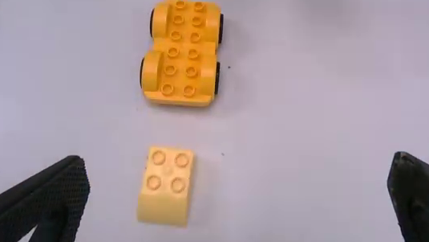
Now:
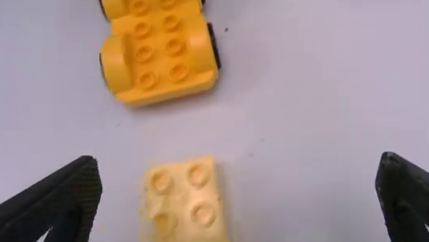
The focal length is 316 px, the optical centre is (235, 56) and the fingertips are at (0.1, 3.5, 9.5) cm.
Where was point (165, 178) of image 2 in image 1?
[161, 155]
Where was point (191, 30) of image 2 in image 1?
[205, 64]
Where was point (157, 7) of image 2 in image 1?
[187, 39]
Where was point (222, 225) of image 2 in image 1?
[186, 194]
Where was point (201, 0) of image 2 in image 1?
[218, 42]
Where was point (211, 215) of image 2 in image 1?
[182, 186]
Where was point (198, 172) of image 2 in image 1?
[182, 158]
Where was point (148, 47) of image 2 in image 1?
[174, 66]
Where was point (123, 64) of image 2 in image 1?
[155, 73]
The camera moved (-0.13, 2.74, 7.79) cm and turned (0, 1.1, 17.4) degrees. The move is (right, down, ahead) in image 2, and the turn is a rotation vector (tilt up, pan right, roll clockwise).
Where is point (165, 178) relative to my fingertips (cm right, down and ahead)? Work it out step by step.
Same point in image 1: (161, 155)
Lens distortion: small
Corrected for the turn = (161, 155) rotated by (0, -1.1, -17.4) degrees = (188, 174)
Disparity in x = 188 - 165 = 23 px
Pixels from centre = 188 - 235 = -47 px
Depth = (focal length * move right - pixels from centre * move ahead) / disparity = (316 * (-0.13) - (-47) * 7.79) / 23 = (-41.08 - (-366.13)) / 23 = 325.05 / 23 = 14.1 cm
Right of the camera = (x - centre x) * depth / focal length = (165 - 235) * 14.1 / 316 = -3.1 cm
Down from the camera = (y - centre y) * depth / focal length = (178 - 56) * 14.1 / 316 = 5.4 cm
From the fingertips = (right, down, depth) - fingertips = (-3.1, 5.4, 14.1) - (0.1, 3.5, 9.5) = (-3.2, 1.9, 4.6) cm
Between the fingers? no
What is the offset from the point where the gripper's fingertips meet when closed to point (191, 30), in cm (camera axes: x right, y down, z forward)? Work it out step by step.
Same point in image 1: (205, 64)
Lens distortion: small
Corrected for the turn = (205, 64) rotated by (0, -1.1, -17.4) degrees = (203, 74)
Disparity in y = 74 - 30 = 44 px
Pixels from centre = 74 - 56 = 18 px
Depth = (focal length * move down - pixels from centre * move ahead) / disparity = (316 * 2.74 - 18 * 7.79) / 44 = (865.84 - 140.22) / 44 = 725.62 / 44 = 16.5 cm
Right of the camera = (x - centre x) * depth / focal length = (191 - 235) * 16.5 / 316 = -2.3 cm
Down from the camera = (y - centre y) * depth / focal length = (30 - 56) * 16.5 / 316 = -1.4 cm
From the fingertips = (right, down, depth) - fingertips = (-2.3, -1.4, 16.5) - (0.1, 3.5, 9.5) = (-2.4, -4.9, 7.0) cm
Between the fingers? no
